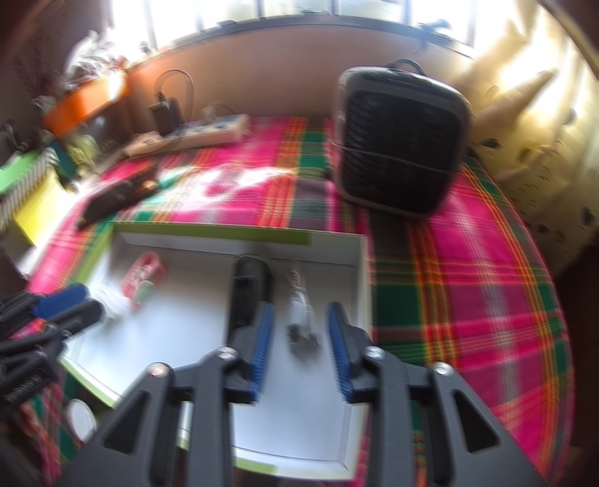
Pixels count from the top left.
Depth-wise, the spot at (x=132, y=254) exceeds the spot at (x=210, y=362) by 4.9 in.
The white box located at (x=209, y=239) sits 6.9 in from the camera.
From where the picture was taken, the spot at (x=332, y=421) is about 4.3 in away.
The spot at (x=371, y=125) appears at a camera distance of 6.0 in.
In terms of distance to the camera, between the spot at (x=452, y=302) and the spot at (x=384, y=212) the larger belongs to the spot at (x=384, y=212).
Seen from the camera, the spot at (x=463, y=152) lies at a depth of 5.4 in.
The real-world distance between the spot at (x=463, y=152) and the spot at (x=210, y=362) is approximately 8.4 in.
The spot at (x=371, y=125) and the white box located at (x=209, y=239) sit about 6.2 in from each other.
